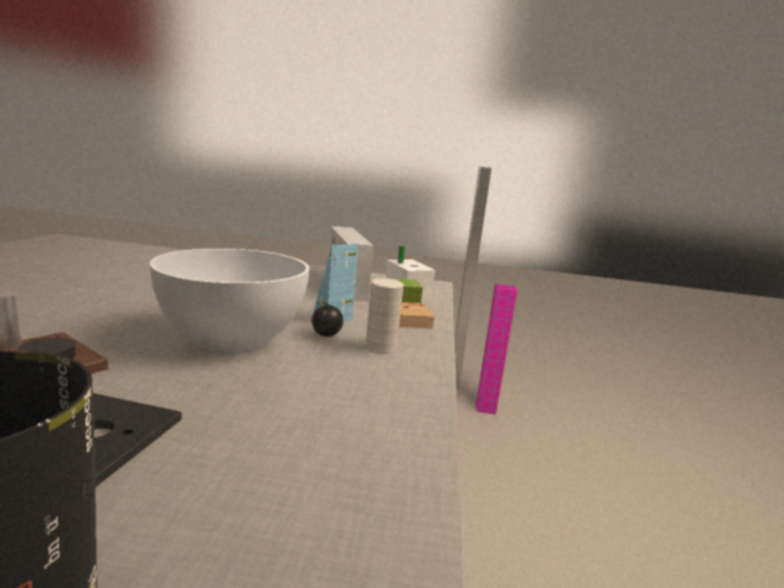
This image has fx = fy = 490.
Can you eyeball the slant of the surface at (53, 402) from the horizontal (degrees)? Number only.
88
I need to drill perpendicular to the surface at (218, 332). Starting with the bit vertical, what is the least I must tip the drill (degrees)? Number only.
60
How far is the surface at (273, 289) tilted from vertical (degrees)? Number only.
3
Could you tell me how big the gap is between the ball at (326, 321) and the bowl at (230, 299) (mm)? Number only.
27
